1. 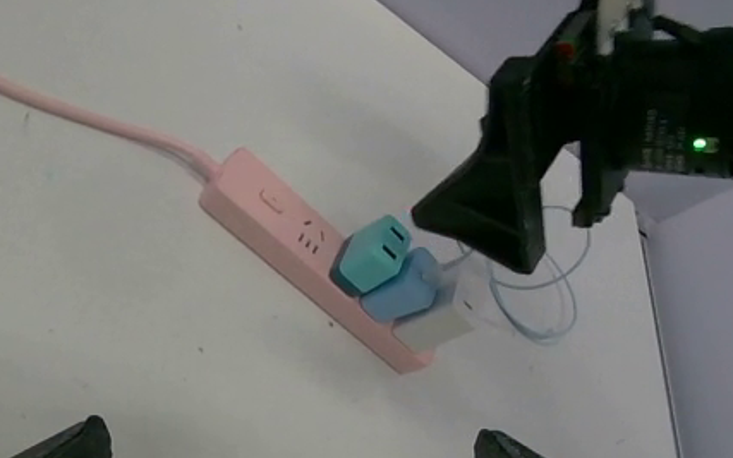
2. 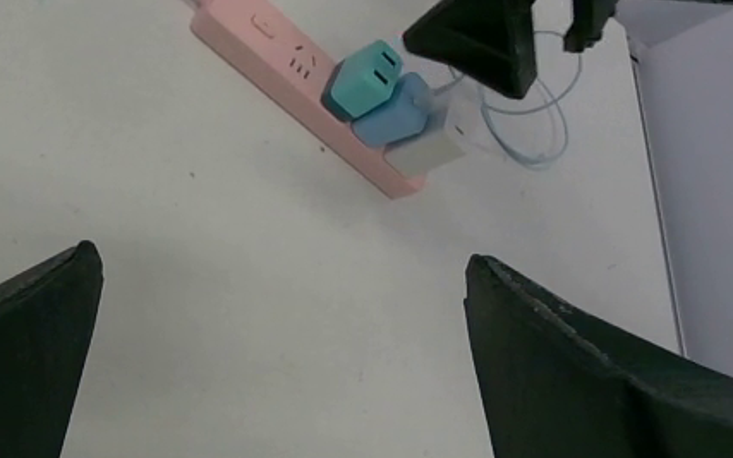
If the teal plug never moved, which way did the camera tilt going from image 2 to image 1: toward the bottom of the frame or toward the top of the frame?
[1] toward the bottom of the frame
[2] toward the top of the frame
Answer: 2
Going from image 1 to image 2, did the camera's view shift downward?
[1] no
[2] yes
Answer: 2
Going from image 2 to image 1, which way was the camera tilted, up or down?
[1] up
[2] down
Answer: 1
